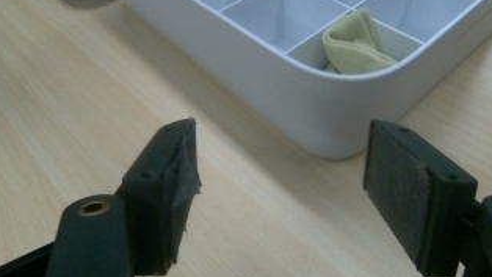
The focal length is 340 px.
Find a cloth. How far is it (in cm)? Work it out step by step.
Position in the image: (353, 43)
Endpoints: (328, 63), (377, 35)
Apparent span = √((377 − 328)² + (63 − 35)²) = 56 px
True span ≈ 3.4 cm
Depth = focal length × true span / apparent span = 340 × 3.4 / 56 = 20.6 cm
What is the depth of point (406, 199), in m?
0.08
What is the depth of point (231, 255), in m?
0.18
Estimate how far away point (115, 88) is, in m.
0.27
